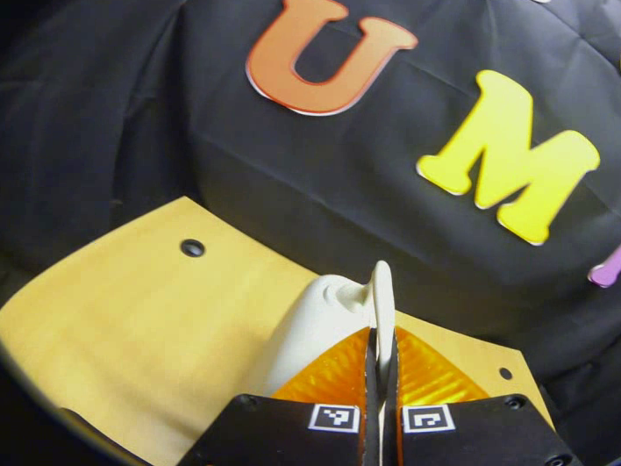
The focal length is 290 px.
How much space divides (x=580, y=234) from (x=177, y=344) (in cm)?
77.7

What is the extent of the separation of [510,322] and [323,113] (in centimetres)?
72.8

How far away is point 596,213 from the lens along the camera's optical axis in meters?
0.351

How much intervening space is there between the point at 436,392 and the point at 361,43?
0.541m

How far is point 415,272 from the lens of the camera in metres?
0.555

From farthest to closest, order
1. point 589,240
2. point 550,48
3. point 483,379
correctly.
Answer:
point 483,379 > point 589,240 > point 550,48

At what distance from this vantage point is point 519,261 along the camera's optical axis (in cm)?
45.9

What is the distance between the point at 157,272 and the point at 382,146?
463 millimetres

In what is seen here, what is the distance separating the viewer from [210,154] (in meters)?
0.531

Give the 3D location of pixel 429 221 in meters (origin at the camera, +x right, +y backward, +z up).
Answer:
(0.221, -0.485, 0.023)

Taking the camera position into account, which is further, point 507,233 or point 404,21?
point 507,233

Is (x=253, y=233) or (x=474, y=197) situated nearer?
(x=474, y=197)

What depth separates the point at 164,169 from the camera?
572mm

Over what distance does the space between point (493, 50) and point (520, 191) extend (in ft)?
1.038

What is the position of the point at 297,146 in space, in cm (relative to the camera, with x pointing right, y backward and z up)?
(-2.9, -49.2, 17.7)

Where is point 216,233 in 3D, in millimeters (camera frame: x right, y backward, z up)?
(-207, -582, -5)

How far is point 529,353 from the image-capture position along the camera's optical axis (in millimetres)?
584

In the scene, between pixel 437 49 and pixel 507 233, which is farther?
pixel 507 233

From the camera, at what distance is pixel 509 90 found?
332 mm

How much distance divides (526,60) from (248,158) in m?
0.579

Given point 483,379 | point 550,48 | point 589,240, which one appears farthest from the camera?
point 483,379

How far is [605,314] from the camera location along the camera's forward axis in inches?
16.77

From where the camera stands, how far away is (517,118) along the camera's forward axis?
347 millimetres
